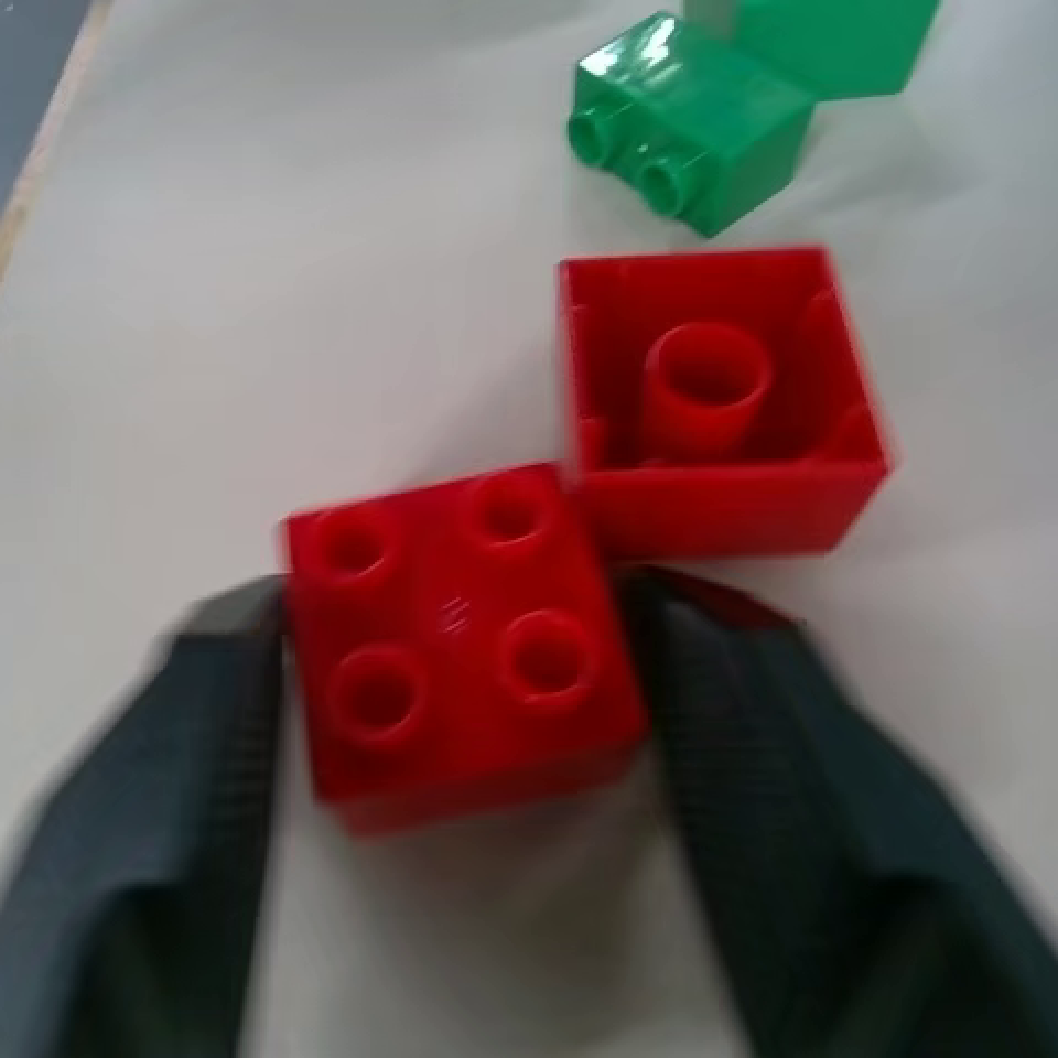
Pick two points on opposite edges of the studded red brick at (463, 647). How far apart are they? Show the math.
Real size ≈ 3.4 cm
Endpoints: (298, 683), (619, 614)
Apparent size = sqrt((619 - 298)^2 + (683 - 614)^2) = 328 px
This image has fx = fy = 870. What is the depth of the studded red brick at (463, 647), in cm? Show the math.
Depth = focal length * real size / apparent size = 870 * 3.4 / 328 = 9.0 cm
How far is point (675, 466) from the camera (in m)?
0.100
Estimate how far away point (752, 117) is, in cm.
12.3
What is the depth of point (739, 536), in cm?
9.7
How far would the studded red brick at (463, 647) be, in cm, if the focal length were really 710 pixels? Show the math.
Depth = focal length * real size / apparent size = 710 * 3.4 / 328 = 7.4 cm
